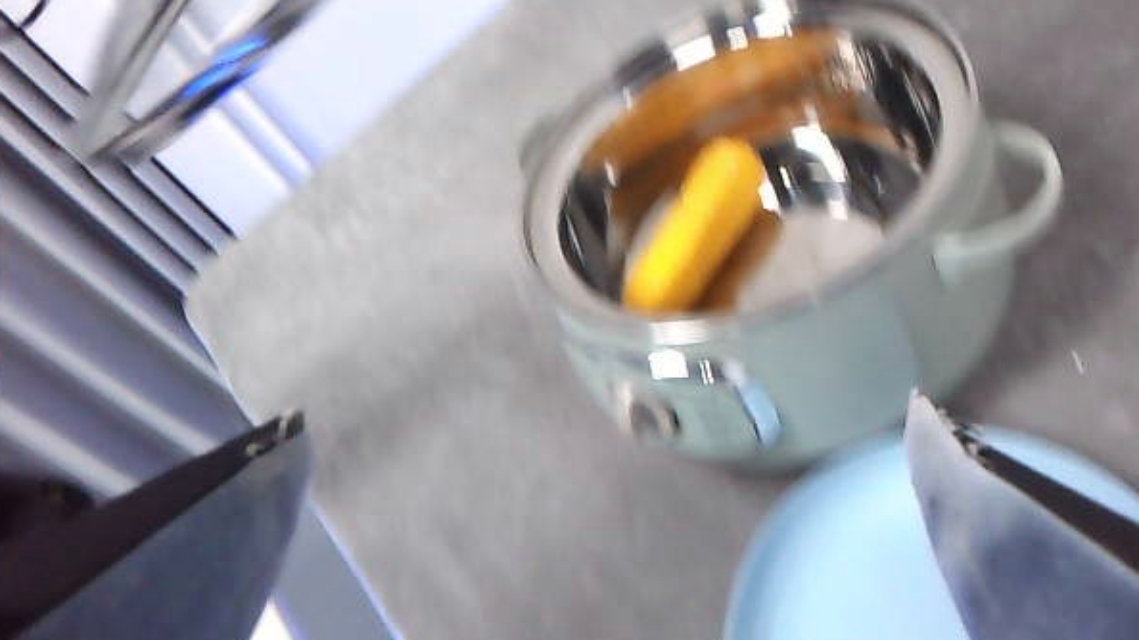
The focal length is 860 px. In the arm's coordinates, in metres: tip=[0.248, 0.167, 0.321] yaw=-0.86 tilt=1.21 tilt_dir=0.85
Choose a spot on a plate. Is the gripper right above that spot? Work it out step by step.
Plate: at (852, 617)
Spot straight below the gripper: below the picture
Error right in the picture: about 0.007 m
Error up in the picture: about 0.101 m
Picture right, in the arm's axes = (cos(yaw), sin(yaw)) = (cos(-0.86), sin(-0.86)) = (0.652, -0.758)
Picture up, in the arm's axes = (-sin(yaw), cos(yaw)) = (0.758, 0.652)
Move = error right * picture right + error up * picture up = 0.007 * (0.652, -0.758) + 0.101 * (0.758, 0.652) = (0.081, 0.061) m
Goal = tip + move = (0.248, 0.167) + (0.081, 0.061) = (0.329, 0.228) m
Distance to move = sqrt(0.081^2 + 0.061^2) = 0.101 m
Lined up (within 0.02 m)? 0.101 >= 0.02, so no
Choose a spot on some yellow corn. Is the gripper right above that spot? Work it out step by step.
Yellow corn: at (698, 221)
Spot straight below the gripper: below the picture
Error right in the picture: about -0.025 m
Error up in the picture: about 0.292 m
Picture right, in the arm's axes = (cos(yaw), sin(yaw)) = (cos(-0.86), sin(-0.86)) = (0.652, -0.758)
Picture up, in the arm's axes = (-sin(yaw), cos(yaw)) = (0.758, 0.652)
Move = error right * picture right + error up * picture up = -0.025 * (0.652, -0.758) + 0.292 * (0.758, 0.652) = (0.205, 0.209) m
Goal = tip + move = (0.248, 0.167) + (0.205, 0.209) = (0.453, 0.376) m
Distance to move = sqrt(0.205^2 + 0.209^2) = 0.293 m
Lined up (within 0.02 m)? 0.293 >= 0.02, so no
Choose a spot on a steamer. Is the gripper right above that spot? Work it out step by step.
Steamer: at (833, 330)
Spot straight below the gripper: below the picture
Error right in the picture: about 0.032 m
Error up in the picture: about 0.172 m
Picture right, in the arm's axes = (cos(yaw), sin(yaw)) = (cos(-0.86), sin(-0.86)) = (0.652, -0.758)
Picture up, in the arm's axes = (-sin(yaw), cos(yaw)) = (0.758, 0.652)
Move = error right * picture right + error up * picture up = 0.032 * (0.652, -0.758) + 0.172 * (0.758, 0.652) = (0.151, 0.088) m
Goal = tip + move = (0.248, 0.167) + (0.151, 0.088) = (0.399, 0.255) m
Distance to move = sqrt(0.151^2 + 0.088^2) = 0.175 m
Lined up (within 0.02 m)? 0.175 >= 0.02, so no
